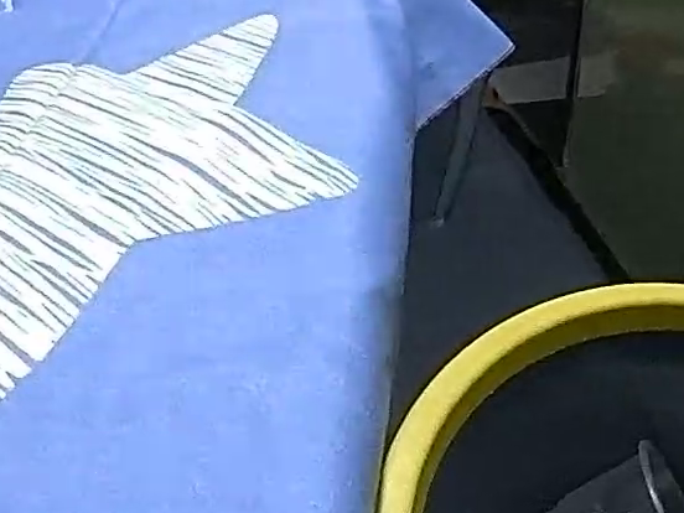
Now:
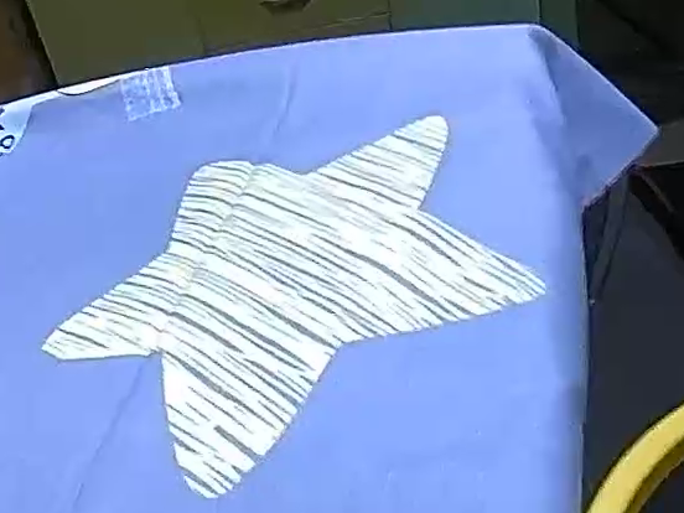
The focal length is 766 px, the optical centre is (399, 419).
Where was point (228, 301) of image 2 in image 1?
[27, 202]
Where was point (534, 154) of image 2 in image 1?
[366, 51]
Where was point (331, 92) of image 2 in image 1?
out of view
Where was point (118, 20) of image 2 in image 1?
out of view
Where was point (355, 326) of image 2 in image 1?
[150, 224]
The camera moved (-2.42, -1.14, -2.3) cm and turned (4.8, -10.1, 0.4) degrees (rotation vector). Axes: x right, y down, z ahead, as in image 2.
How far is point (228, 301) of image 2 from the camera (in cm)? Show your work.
Same point in image 1: (27, 202)
Lens distortion: too large to triangulate
Depth ≈ 31.8 cm
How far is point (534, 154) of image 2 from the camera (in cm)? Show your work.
Same point in image 1: (366, 51)
Lens distortion: too large to triangulate
Depth ≈ 35.2 cm
